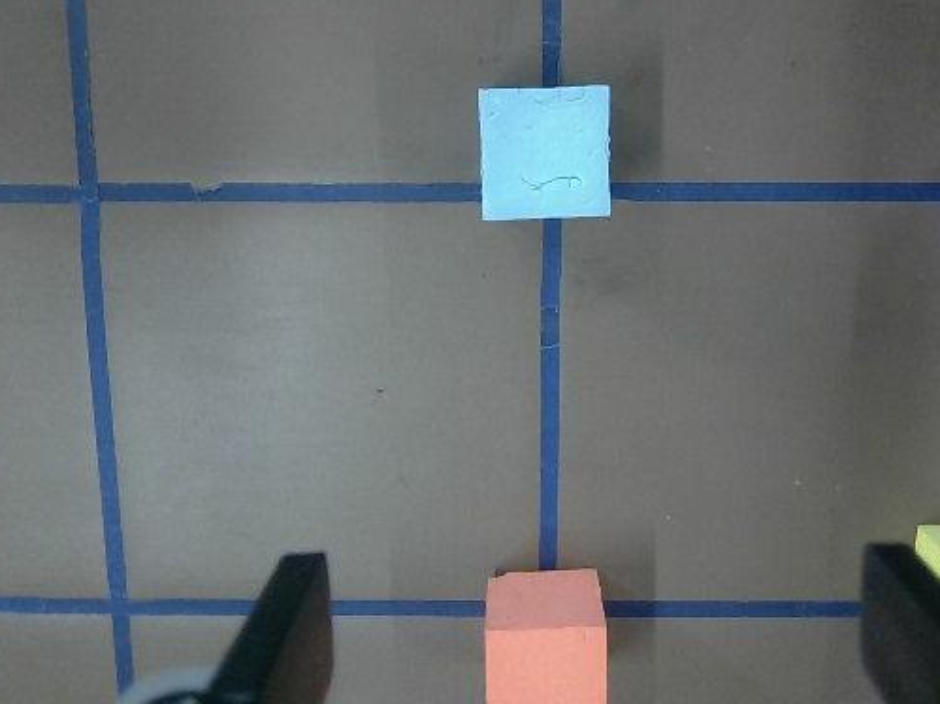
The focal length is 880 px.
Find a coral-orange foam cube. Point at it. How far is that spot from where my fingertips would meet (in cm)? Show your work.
Where the fingertips would meet: at (590, 567), depth ≈ 16.0 cm
Coral-orange foam cube: at (545, 633), depth ≈ 43.1 cm
Ahead = object depth - fingertip depth = 43.1 - 16.0 = 27.1 cm
Right of the fingertips ≈ -0.2 cm
Down from the fingertips ≈ 13.0 cm
Distance = sqrt(ahead^2 + right^2 + down^2) = sqrt(27.1^2 + (-0.2)^2 + 13.0^2) = 30.1 cm
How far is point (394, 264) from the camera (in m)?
0.47
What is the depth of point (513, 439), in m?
0.48
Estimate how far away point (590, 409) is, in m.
0.48
